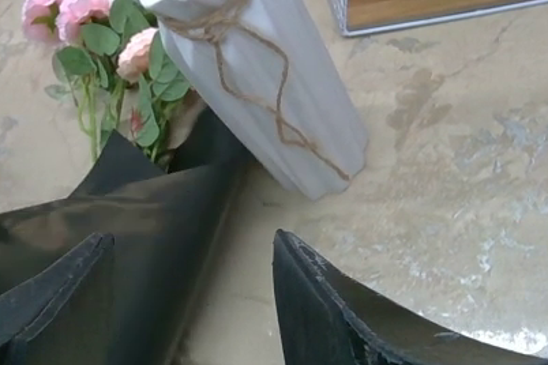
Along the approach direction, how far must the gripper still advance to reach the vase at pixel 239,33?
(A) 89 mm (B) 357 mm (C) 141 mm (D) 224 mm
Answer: (C)
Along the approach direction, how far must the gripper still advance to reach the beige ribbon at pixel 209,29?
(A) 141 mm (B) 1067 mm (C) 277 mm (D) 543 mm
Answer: (A)
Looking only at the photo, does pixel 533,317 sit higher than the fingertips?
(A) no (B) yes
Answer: (A)
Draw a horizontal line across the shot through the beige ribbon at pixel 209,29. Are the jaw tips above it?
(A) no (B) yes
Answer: (A)
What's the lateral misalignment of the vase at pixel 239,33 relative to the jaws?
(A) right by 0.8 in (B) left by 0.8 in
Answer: (A)
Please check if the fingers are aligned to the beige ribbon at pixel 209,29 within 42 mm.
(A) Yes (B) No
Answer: (A)
